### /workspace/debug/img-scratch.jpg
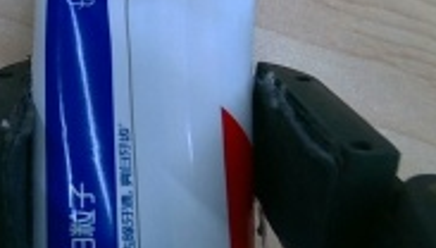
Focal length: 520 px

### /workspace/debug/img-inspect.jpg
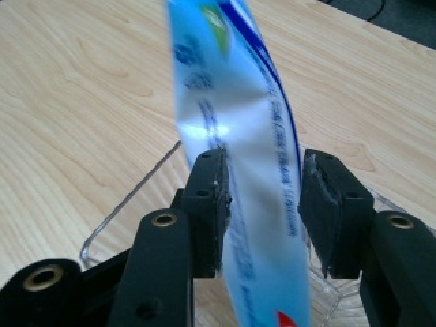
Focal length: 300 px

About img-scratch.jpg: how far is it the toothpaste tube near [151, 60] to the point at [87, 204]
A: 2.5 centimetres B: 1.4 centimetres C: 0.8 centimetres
A: 2.5 centimetres
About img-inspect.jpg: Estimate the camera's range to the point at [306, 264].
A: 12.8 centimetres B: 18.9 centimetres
A: 12.8 centimetres
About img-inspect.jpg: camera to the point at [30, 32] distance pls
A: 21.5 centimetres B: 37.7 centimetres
B: 37.7 centimetres
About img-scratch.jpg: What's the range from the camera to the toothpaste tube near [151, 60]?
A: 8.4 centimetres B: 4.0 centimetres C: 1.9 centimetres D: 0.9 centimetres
A: 8.4 centimetres
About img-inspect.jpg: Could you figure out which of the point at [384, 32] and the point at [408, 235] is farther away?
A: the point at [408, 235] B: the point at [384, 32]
B: the point at [384, 32]
